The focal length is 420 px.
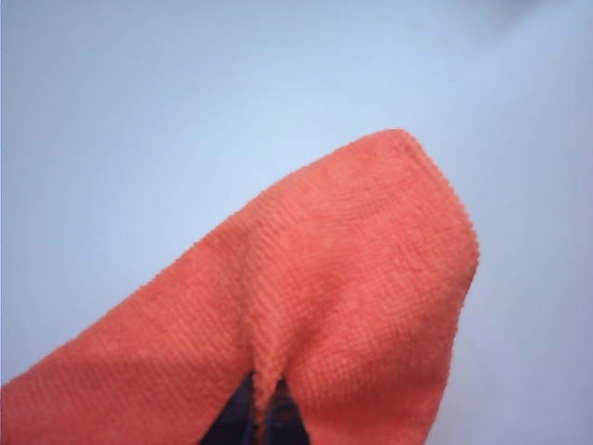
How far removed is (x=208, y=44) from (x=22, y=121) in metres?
0.144

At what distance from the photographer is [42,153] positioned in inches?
10.97

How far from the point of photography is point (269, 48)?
336mm

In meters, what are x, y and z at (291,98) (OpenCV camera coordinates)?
(-0.010, -0.094, 0.316)

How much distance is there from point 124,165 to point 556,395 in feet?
0.976

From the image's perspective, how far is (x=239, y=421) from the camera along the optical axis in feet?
0.261

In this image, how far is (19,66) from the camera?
0.309 metres

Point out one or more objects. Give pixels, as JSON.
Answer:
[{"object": "cloth", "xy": [324, 307]}]

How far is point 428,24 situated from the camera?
0.363 m

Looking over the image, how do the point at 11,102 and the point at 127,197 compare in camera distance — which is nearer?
the point at 127,197

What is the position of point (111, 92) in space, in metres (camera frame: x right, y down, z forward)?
(-0.139, -0.095, 0.305)

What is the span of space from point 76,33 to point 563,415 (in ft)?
1.377

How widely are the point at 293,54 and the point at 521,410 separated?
0.289m

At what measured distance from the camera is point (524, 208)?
0.291m

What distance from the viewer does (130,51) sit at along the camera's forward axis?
12.73 inches

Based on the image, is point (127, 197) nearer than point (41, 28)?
Yes

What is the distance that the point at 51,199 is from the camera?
10.42 inches

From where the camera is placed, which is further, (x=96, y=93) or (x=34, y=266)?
(x=96, y=93)
